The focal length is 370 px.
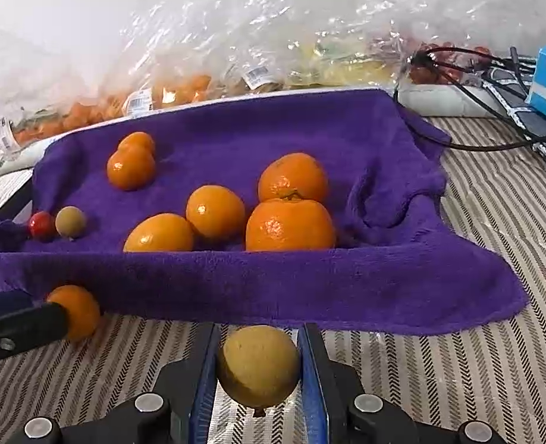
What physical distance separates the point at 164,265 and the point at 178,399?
9.5 cm

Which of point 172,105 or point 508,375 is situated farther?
point 172,105

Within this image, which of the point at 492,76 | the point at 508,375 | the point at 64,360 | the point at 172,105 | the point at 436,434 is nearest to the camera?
the point at 436,434

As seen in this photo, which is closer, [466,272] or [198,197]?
[466,272]

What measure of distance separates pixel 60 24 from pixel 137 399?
595 millimetres

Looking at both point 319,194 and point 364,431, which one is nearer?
point 364,431

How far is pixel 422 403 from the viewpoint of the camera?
0.412 feet

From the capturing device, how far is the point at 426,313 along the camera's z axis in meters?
0.148

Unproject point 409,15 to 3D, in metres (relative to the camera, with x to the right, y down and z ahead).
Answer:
(0.140, -0.210, 0.311)

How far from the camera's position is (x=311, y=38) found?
1.184ft

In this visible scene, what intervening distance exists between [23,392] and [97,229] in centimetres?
13.9

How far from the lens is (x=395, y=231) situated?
190 millimetres

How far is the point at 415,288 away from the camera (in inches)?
5.67

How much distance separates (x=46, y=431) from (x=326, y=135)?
29.1cm

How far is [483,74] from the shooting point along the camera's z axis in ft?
0.975

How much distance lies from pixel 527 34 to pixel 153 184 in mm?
555

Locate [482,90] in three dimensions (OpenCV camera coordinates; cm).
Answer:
(20.3, -12.9, 29.6)

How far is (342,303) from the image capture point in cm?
15.5

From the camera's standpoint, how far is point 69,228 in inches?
9.74

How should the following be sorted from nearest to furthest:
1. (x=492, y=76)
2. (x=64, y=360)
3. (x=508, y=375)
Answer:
1. (x=508, y=375)
2. (x=64, y=360)
3. (x=492, y=76)

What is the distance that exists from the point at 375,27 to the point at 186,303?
317 mm

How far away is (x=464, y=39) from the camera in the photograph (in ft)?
1.100

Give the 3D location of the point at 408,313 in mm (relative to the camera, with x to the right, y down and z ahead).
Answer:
(60, 40, 150)
